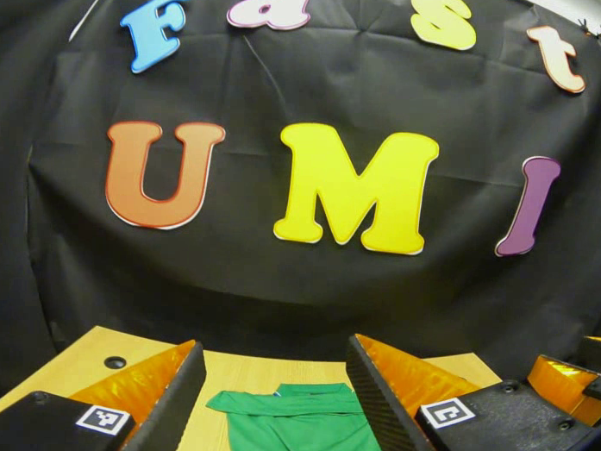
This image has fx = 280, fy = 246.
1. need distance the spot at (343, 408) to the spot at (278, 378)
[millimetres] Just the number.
163
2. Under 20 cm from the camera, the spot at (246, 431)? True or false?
False
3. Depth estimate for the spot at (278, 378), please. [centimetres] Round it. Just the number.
51
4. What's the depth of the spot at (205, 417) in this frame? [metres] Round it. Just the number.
0.37
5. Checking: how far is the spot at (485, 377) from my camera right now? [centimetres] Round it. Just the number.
52
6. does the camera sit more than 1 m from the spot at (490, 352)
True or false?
False
